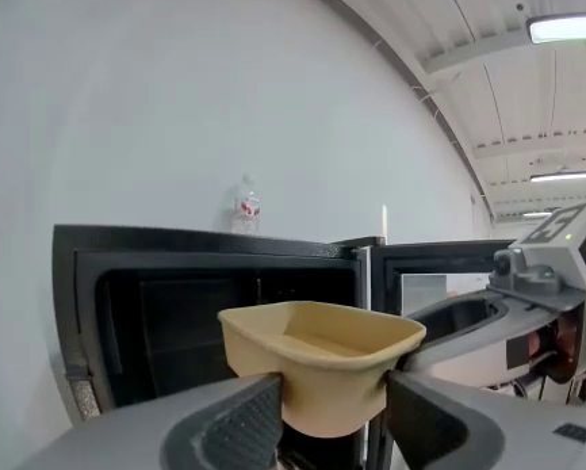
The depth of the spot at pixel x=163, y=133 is 47.9 centimeters.
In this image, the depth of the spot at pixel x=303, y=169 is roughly 73.2 centimeters.
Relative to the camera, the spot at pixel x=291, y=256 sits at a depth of 23.6 centimeters.
